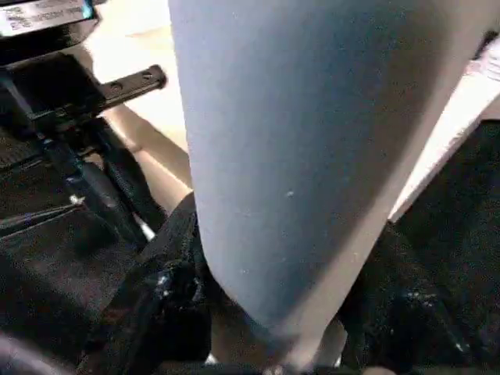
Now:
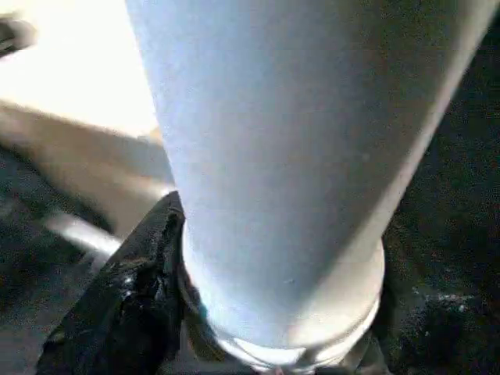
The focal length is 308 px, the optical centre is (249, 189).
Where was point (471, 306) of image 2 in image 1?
on the gripper
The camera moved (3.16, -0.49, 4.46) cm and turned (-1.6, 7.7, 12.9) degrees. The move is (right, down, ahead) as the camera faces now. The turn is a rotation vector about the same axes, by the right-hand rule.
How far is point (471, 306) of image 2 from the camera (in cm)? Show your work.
Same point in image 1: it moves with the camera, so can't triangulate
Estimated depth ≈ 5.8 cm
